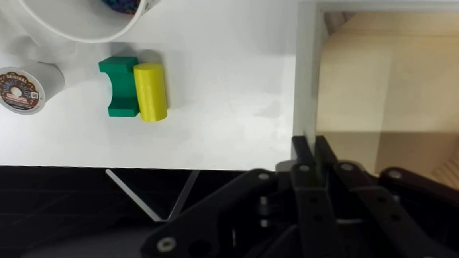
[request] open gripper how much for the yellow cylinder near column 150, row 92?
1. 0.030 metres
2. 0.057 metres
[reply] 1
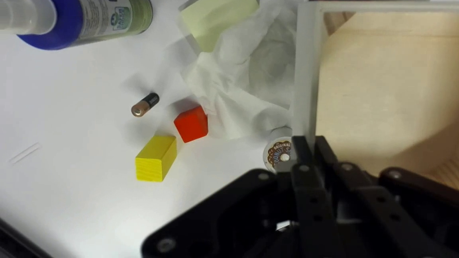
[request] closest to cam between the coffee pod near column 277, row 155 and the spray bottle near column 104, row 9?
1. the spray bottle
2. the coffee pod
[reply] 1
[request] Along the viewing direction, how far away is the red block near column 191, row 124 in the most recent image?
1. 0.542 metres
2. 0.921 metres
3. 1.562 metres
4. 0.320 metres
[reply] 4
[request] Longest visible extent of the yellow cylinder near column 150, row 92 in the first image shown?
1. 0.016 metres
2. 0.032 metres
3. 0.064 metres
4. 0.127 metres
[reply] 3
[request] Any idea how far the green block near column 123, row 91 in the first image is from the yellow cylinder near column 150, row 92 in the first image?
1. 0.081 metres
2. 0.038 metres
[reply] 2
